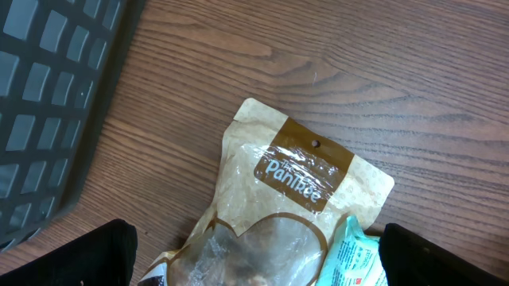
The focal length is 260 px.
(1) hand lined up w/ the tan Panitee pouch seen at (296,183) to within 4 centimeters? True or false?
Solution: false
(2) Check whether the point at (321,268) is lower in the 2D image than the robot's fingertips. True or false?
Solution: true
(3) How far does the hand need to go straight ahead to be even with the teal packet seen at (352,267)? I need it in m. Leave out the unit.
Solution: 0.070
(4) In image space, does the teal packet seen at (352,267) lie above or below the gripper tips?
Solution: below
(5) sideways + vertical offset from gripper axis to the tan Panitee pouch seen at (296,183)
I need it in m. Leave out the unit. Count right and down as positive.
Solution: 0.036, 0.056
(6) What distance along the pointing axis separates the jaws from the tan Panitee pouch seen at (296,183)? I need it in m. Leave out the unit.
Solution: 0.114
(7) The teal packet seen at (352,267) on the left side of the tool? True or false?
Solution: false
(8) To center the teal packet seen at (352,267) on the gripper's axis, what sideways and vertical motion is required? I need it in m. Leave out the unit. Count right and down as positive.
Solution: 0.078, 0.107
